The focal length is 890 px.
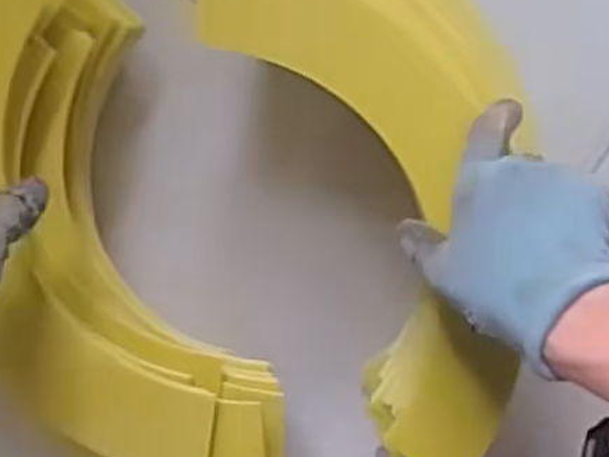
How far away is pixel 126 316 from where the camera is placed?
570 millimetres

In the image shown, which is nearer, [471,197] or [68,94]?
[471,197]

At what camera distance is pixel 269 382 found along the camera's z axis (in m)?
0.565

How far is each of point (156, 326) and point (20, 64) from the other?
18.2 cm

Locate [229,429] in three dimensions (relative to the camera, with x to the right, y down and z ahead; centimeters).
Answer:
(-4.5, 12.0, 53.2)

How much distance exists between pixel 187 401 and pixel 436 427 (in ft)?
0.493

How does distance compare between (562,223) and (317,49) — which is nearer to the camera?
(562,223)

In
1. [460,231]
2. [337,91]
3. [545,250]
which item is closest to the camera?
[545,250]

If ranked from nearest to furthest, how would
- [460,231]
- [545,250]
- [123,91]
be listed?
[545,250] < [460,231] < [123,91]

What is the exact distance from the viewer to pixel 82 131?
0.571 m

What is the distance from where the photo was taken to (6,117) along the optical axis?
51.4cm

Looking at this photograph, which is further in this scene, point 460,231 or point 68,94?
point 68,94

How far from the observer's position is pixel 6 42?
0.506 meters

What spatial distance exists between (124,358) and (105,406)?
29mm

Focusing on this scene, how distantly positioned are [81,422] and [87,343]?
0.152 ft

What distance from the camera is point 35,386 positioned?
52.2cm

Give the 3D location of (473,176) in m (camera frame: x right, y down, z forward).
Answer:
(0.091, -0.028, 0.473)

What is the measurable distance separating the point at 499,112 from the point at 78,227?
27.1cm

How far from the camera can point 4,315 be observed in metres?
0.514

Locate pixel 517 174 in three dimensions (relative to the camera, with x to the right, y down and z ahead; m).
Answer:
(0.112, -0.028, 0.461)

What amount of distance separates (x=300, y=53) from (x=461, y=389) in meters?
0.221

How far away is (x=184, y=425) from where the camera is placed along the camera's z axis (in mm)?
530

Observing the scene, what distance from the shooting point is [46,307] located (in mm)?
520
